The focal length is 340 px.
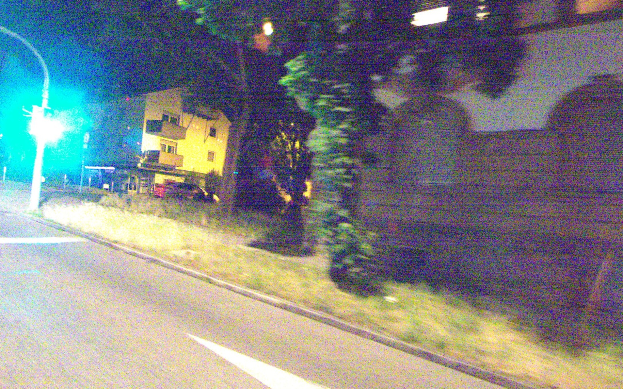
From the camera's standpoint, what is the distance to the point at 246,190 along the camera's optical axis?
22.4 meters

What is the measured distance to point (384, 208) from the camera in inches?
310

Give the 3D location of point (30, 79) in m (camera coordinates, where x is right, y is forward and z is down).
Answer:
(-20.41, 24.70, -8.08)

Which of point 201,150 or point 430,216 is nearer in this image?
point 430,216

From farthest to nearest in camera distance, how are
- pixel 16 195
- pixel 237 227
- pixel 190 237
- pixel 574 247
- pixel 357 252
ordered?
pixel 16 195
pixel 237 227
pixel 190 237
pixel 574 247
pixel 357 252

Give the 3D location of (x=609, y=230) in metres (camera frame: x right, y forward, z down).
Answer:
(5.15, 5.77, 0.59)

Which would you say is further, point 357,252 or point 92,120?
point 92,120

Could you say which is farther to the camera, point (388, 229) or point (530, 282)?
point (388, 229)

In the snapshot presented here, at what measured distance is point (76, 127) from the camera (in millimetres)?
37603

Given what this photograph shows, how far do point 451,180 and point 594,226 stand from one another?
8.37 feet

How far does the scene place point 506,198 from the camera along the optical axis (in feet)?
21.7

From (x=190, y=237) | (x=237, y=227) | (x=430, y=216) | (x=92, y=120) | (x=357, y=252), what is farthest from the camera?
(x=92, y=120)

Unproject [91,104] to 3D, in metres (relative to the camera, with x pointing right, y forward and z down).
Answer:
(-23.47, 36.15, -9.28)

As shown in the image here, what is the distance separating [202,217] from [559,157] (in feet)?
35.5

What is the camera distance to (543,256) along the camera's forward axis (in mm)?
6167

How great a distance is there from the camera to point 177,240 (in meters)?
7.27

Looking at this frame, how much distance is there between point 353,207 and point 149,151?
30570mm

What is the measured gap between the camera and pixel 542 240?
6.22 m

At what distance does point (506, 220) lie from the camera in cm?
656

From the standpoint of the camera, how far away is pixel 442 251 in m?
7.07

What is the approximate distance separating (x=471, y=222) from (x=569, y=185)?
70.5 inches

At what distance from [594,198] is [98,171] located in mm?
39770

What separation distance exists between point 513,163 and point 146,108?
105 feet
